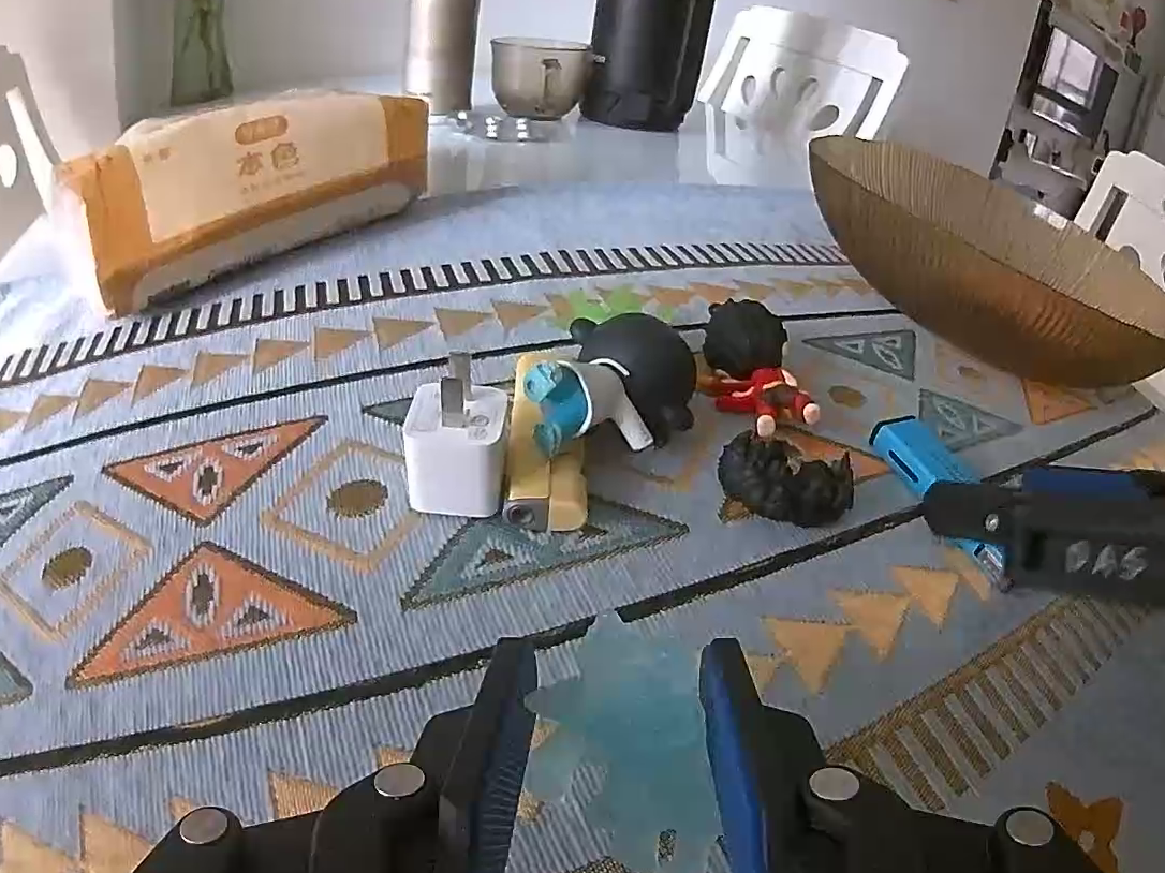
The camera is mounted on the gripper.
- Suppose this photo were printed on window glass so it reads correctly from indoors. Seen from outdoors, is the translucent blue figurine at (x=645, y=738) to the left or right of the white charger plug at (x=455, y=454)?
= left
- When swapping the white charger plug at (x=455, y=454) and the translucent blue figurine at (x=645, y=738), which object travels toward the right of the frame: the translucent blue figurine at (x=645, y=738) or the white charger plug at (x=455, y=454)?
= the white charger plug
- If objects in the photo were listed from top to bottom, which of the translucent blue figurine at (x=645, y=738) or the white charger plug at (x=455, y=454) would come earlier?
= the white charger plug
